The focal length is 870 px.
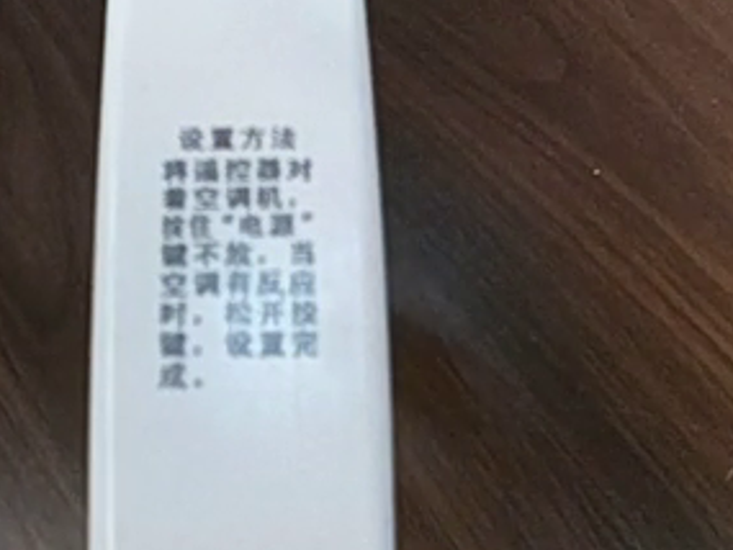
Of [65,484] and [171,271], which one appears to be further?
[65,484]

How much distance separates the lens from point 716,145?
0.28 meters

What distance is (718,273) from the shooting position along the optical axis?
256mm

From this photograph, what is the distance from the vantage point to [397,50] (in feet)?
1.04

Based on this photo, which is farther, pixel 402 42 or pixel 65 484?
pixel 402 42

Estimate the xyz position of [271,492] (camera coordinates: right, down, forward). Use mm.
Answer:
(-8, 19, 75)

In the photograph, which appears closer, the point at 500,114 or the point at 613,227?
the point at 613,227

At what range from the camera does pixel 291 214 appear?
3.28 inches

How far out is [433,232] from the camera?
0.885ft

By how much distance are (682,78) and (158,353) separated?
275mm

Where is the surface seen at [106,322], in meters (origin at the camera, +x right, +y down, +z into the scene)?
(-0.024, 0.004, 0.078)

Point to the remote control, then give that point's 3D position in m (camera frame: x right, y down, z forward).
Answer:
[240,425], at (-0.011, 0.013, 0.077)

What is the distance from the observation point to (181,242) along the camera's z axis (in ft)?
0.27

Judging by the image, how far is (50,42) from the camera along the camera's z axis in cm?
34.2

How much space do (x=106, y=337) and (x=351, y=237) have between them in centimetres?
2.5

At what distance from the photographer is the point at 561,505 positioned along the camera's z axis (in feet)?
0.72

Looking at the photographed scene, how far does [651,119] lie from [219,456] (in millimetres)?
254
